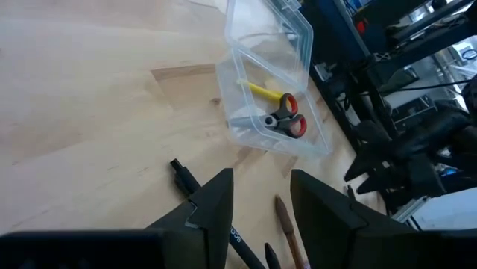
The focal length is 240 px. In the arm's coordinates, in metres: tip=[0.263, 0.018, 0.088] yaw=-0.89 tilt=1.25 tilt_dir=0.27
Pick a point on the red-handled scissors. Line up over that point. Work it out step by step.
Red-handled scissors: pixel (288, 122)
Where the gripper would land: (145, 228)
Offset right in the image ~ 0.176 m
Offset up in the image ~ 0.206 m
Image right, in the arm's axes = (cos(yaw), sin(yaw)) = (cos(-0.89), sin(-0.89)) = (0.629, -0.777)
Image up, in the arm's axes = (-sin(yaw), cos(yaw)) = (0.777, 0.629)
Move = offset right * image right + offset up * image up = 0.176 * (0.629, -0.777) + 0.206 * (0.777, 0.629) = (0.271, -0.007) m
Goal = tip + move = (0.263, 0.018) + (0.271, -0.007) = (0.534, 0.011) m
Length of the move = sqrt(0.271**2 + (-0.007)**2) = 0.271 m
Lined up before moving (within 0.02 m)? 0.271 >= 0.02, so no
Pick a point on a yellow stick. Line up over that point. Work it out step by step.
Yellow stick: pixel (260, 90)
Where the gripper would land: (145, 228)
Offset right in the image ~ 0.116 m
Offset up in the image ~ 0.232 m
Image right, in the arm's axes = (cos(yaw), sin(yaw)) = (cos(-0.89), sin(-0.89)) = (0.629, -0.777)
Image up, in the arm's axes = (-sin(yaw), cos(yaw)) = (0.777, 0.629)
Move = offset right * image right + offset up * image up = 0.116 * (0.629, -0.777) + 0.232 * (0.777, 0.629) = (0.253, 0.056) m
Goal = tip + move = (0.263, 0.018) + (0.253, 0.056) = (0.516, 0.074) m
Length of the move = sqrt(0.253**2 + 0.056**2) = 0.259 m
Lined up before moving (within 0.02 m)? 0.259 >= 0.02, so no
